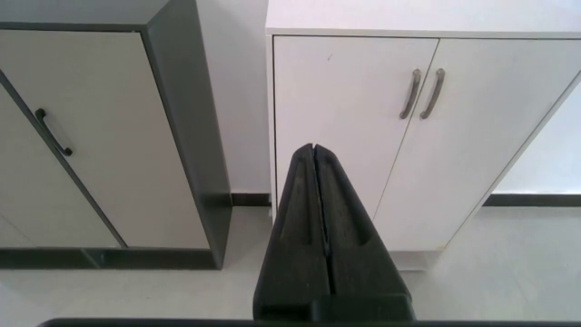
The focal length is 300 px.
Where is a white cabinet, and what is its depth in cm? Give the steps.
Position in the image: (399, 127)
Opposite edges: (270, 125), (542, 125)
Size in the image = 542 - 270 = 272 px
True size ≈ 47.9 cm
Depth = focal length * true size / size in the image = 300 * 47.9 / 272 = 52.8 cm
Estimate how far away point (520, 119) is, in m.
0.513
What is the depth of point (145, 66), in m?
0.432
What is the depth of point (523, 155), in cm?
98.7
